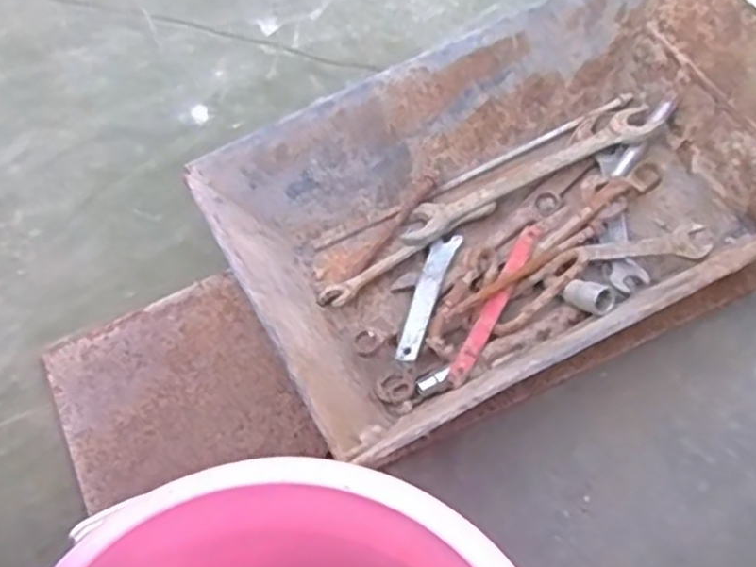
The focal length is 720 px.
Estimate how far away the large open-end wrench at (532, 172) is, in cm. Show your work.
Opposite edges: (401, 241), (657, 117)
Real size across the view ≈ 28.5 cm
Apparent size = sqrt((657 - 401)^2 + (241 - 117)^2) = 284 px
Depth = focal length * real size / apparent size = 720 * 28.5 / 284 = 72.3 cm
